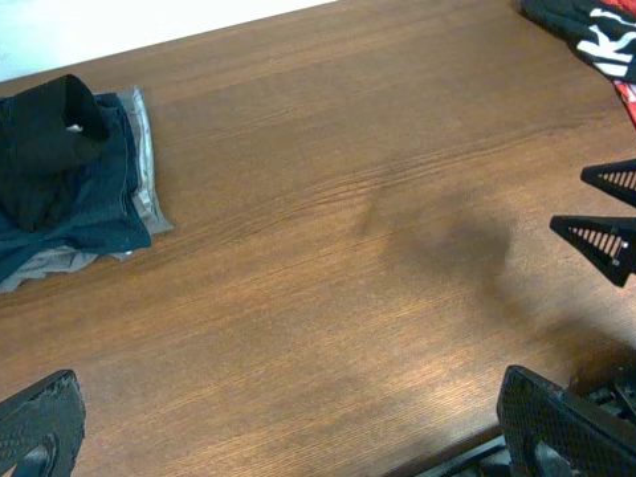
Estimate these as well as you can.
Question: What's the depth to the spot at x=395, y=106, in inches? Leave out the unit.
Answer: 26.8

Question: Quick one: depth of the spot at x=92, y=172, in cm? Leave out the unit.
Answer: 50.5

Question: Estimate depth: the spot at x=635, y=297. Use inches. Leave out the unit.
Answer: 21.5

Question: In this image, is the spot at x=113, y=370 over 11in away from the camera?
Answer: Yes.

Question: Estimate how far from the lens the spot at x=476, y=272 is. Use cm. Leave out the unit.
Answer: 55.1

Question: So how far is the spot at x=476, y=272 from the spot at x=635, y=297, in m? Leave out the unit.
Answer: 0.195

